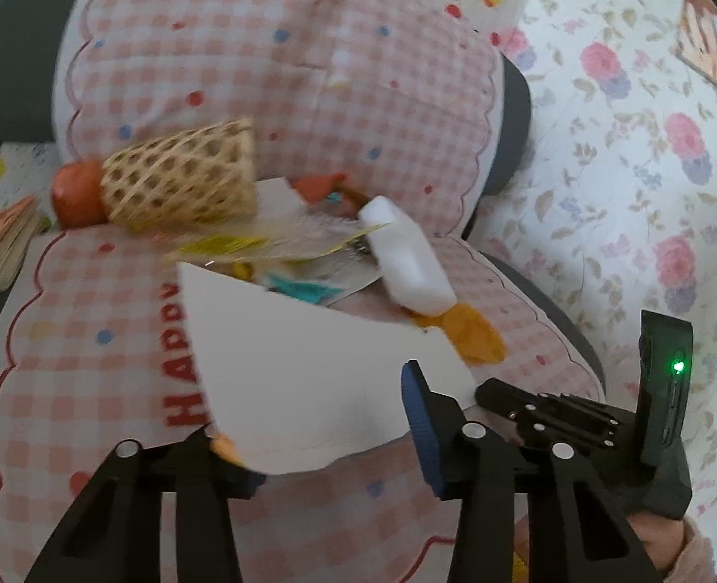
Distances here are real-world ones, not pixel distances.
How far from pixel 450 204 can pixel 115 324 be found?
0.46m

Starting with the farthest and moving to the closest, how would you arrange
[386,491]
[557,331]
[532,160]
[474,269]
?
[532,160]
[474,269]
[557,331]
[386,491]

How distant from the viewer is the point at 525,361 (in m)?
0.29

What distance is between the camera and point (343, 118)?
312 millimetres

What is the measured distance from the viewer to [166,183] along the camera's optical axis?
0.19 m

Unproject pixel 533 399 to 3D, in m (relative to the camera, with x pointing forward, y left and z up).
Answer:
(0.185, -0.124, -0.075)

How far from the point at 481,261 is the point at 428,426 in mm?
430

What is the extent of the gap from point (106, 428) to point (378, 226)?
0.24 meters

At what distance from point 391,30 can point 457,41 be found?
0.403ft

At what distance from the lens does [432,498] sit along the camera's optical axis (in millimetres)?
143

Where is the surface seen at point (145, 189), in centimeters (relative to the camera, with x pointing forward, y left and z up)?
(19.0, 16.3, 7.9)

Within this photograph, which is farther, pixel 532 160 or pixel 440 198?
pixel 532 160

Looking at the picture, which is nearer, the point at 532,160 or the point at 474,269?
the point at 474,269

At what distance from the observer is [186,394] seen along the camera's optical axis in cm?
13.6

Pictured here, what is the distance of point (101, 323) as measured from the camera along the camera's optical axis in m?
0.14

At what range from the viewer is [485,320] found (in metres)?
0.33

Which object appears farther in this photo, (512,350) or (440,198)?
(440,198)

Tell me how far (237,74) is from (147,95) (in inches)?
3.46

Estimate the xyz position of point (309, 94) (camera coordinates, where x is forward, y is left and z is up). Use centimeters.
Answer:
(27.7, 4.9, 20.6)

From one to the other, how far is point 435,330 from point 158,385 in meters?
0.21

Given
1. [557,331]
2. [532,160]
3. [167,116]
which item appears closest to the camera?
[167,116]

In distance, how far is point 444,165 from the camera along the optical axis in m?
0.42

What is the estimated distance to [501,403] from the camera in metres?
0.19
